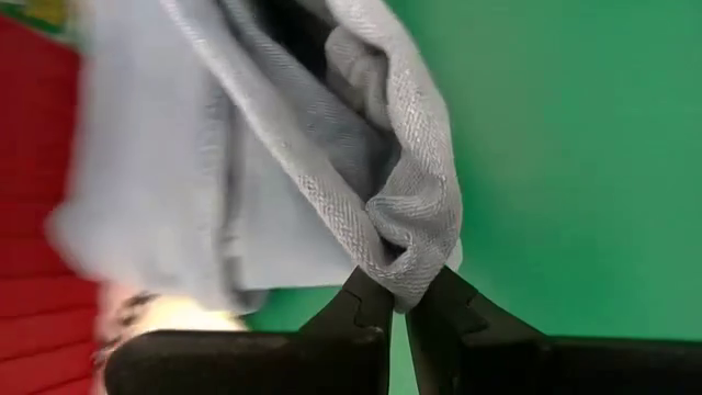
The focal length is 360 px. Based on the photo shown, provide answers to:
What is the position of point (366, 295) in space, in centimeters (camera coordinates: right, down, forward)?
(0.3, 1.9, 7.2)

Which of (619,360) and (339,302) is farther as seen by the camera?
(339,302)

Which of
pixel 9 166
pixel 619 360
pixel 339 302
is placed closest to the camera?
pixel 619 360

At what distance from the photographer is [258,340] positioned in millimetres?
35

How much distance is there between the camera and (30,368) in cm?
28.1

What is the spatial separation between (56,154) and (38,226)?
0.066 meters

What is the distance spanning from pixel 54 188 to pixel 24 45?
0.125 metres

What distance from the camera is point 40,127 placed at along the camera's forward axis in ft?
1.000

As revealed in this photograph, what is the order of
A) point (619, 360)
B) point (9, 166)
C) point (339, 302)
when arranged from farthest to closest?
point (9, 166), point (339, 302), point (619, 360)

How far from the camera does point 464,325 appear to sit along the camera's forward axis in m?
0.061

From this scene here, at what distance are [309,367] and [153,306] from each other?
1.010ft

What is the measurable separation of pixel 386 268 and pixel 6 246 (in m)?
0.337

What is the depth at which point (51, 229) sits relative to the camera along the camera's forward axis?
0.303m

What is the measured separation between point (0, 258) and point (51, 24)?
30.0 cm

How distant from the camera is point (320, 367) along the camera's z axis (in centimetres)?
3.6

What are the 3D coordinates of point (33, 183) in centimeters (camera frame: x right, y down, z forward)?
(-27.0, -1.5, 29.6)

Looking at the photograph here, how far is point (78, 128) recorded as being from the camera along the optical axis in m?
0.336

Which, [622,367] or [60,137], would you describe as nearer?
[622,367]

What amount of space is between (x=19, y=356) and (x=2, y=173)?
14.3 centimetres

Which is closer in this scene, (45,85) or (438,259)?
(438,259)

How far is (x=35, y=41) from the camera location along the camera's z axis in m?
0.316

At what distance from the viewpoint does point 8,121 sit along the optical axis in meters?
0.285

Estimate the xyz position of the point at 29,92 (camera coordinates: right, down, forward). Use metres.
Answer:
(-0.278, -0.093, 0.301)
